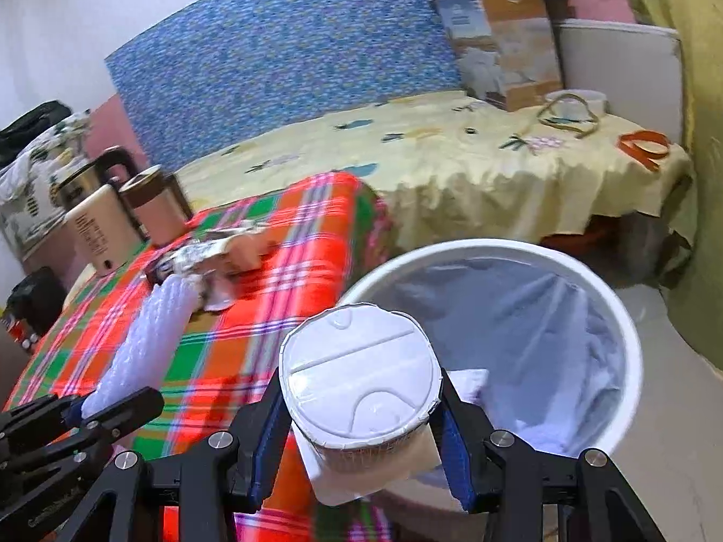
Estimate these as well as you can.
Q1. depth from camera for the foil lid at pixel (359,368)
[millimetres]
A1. Approximately 94 mm

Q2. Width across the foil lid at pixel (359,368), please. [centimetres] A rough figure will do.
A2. Approximately 5 cm

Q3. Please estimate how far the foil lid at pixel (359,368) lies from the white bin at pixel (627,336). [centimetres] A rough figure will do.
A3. Approximately 20 cm

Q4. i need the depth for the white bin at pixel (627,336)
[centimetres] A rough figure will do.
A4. Approximately 17 cm

